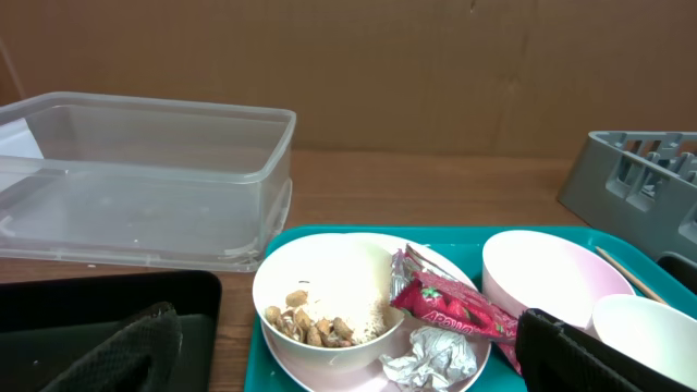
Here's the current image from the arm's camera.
> Which way is the white bowl at [637, 325] from the hand, and how far along each of the hand's axes?
173 mm to the right / 89 mm down / 85 mm forward
> How far apart sideways are the gripper tips and the black tray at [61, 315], and in what direction?
219 mm to the left
> What advance is still needed to bring the fingertips level with the black tray?
128 mm
